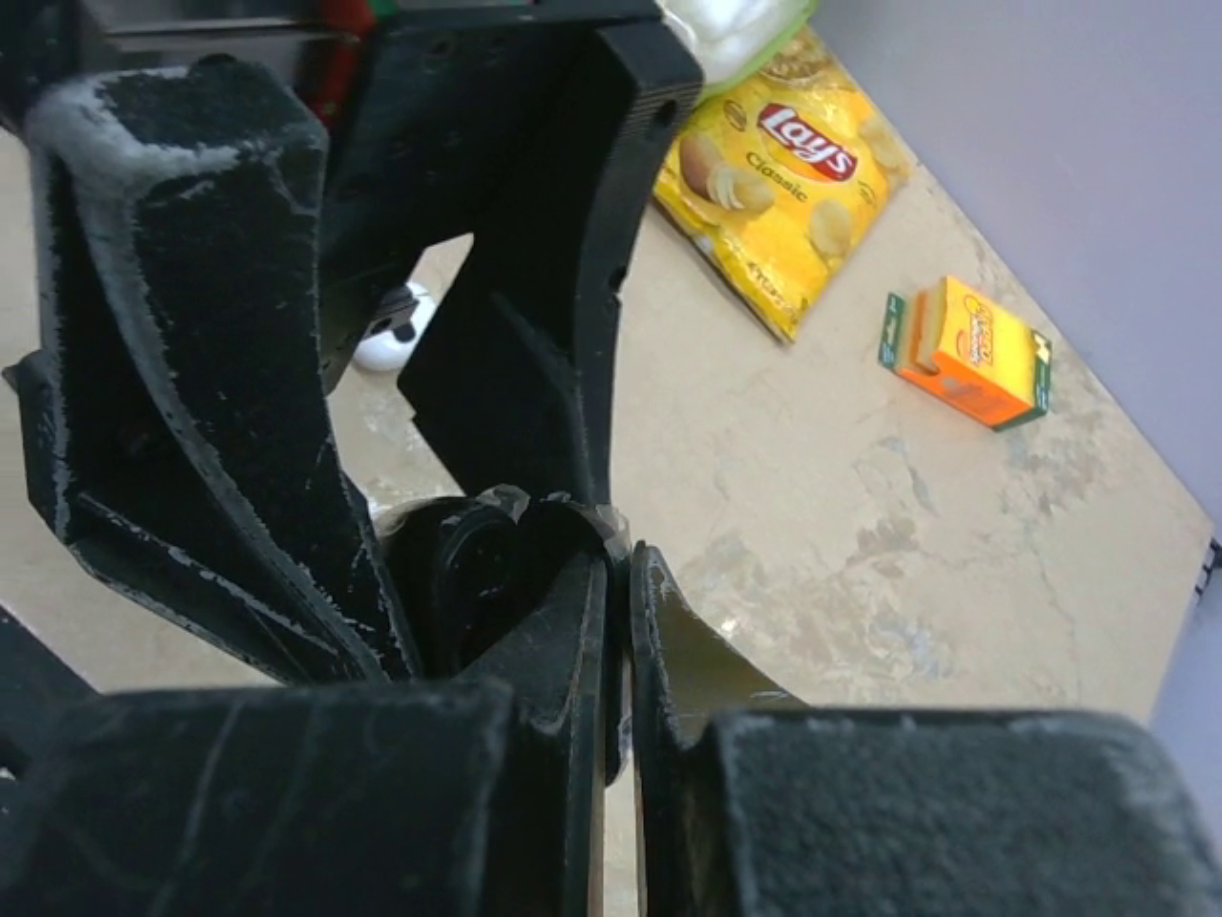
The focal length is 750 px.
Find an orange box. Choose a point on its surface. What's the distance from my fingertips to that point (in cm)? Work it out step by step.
Where the fingertips would meet: at (619, 560), depth ≈ 14.9 cm
Orange box: at (951, 342), depth ≈ 55.1 cm
Forward = object depth - fingertip depth = 55.1 - 14.9 = 40.2 cm
Right of the fingertips ≈ 24.1 cm
Down from the fingertips ≈ -11.2 cm
Distance = sqrt(forward^2 + right^2 + down^2) = sqrt(40.2^2 + 24.1^2 + (-11.2)^2) = 48.2 cm
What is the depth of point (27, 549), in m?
0.332
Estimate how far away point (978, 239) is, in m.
0.670
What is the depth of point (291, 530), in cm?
10.2
